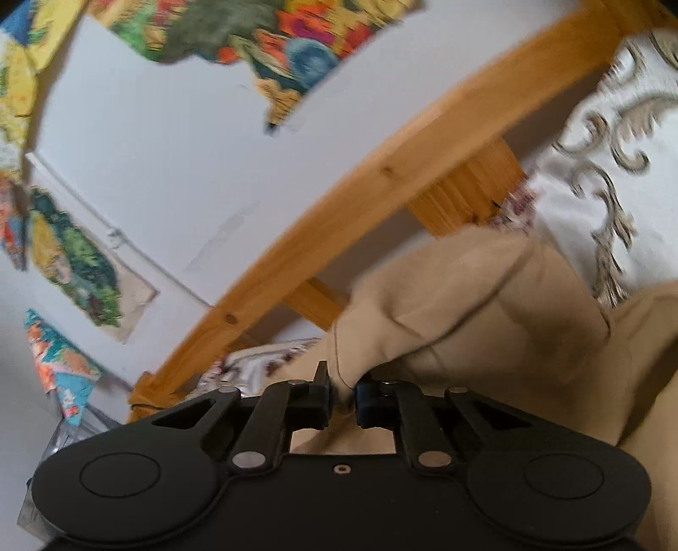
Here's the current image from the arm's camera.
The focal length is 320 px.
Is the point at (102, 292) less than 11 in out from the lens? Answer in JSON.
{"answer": false}
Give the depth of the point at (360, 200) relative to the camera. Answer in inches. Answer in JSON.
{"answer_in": 11.4}
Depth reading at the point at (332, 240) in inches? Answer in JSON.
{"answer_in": 12.7}
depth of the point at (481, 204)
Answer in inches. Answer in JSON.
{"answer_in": 10.9}
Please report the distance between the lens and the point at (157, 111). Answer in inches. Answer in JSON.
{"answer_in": 11.7}
